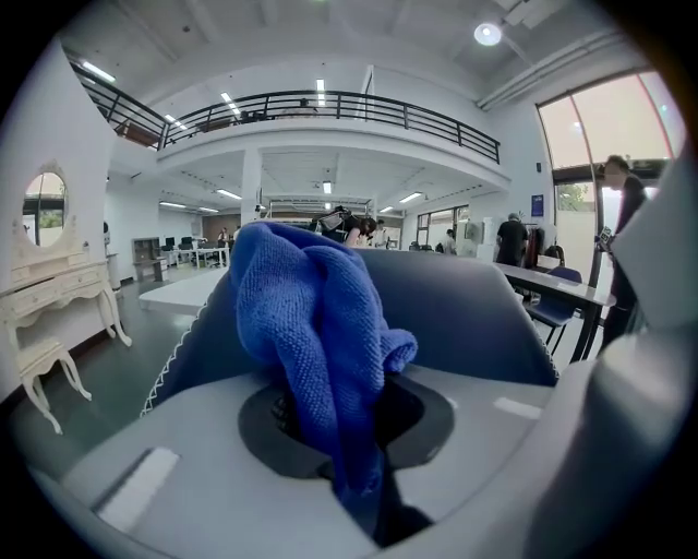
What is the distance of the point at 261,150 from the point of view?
2156 mm

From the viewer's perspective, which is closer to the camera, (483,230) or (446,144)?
(446,144)

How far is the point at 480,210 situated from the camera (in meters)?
3.597

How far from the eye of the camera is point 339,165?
10.134ft

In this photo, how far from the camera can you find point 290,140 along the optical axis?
6.923ft

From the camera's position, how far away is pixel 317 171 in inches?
145.55

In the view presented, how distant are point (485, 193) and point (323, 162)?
4299 mm

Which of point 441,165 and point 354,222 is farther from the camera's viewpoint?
point 441,165

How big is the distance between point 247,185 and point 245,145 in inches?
28.05

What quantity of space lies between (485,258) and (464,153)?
92.52 inches

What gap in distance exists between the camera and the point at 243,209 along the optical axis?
230.1 centimetres

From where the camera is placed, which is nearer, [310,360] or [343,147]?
[310,360]

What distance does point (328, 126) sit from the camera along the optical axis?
2.037 m

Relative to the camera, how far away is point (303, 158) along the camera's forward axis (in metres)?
2.991

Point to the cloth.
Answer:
(311,328)

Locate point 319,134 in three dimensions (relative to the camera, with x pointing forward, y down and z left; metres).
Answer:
(2.130, -2.305, 0.425)

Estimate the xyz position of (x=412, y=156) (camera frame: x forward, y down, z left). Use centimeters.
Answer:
(235.0, -210.7, -116.3)

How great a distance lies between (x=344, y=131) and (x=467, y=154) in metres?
2.407
